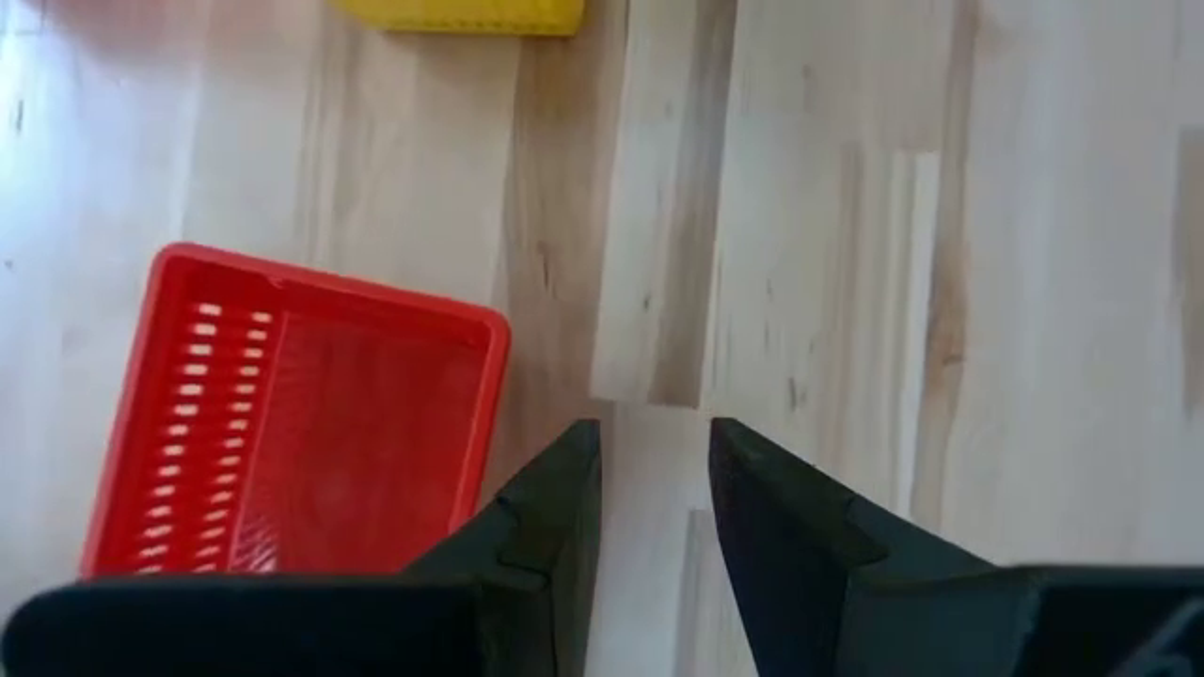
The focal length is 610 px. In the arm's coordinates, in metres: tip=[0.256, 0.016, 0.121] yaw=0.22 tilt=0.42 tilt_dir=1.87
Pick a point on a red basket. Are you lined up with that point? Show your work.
Red basket: at (298, 444)
Going straight down, the gripper lands at: (646, 415)
Error right in the image ≈ -0.141 m
Error up in the image ≈ -0.012 m
Image right, in the arm's axes = (cos(yaw), sin(yaw)) = (cos(0.22), sin(0.22)) = (0.976, 0.218)
Image up, in the arm's axes = (-sin(yaw), cos(yaw)) = (-0.218, 0.976)
Move = error right · image right + error up · image up = -0.141 · (0.976, 0.218) + (-0.012) · (-0.218, 0.976) = (-0.135, -0.042) m
New position = tip + move = (0.256, 0.016) + (-0.135, -0.042) = (0.121, -0.026) m
Distance to move = √((-0.135)² + (-0.042)²) = 0.141 m
Lined up (within 0.02 m)? 0.141 ≥ 0.02, so no
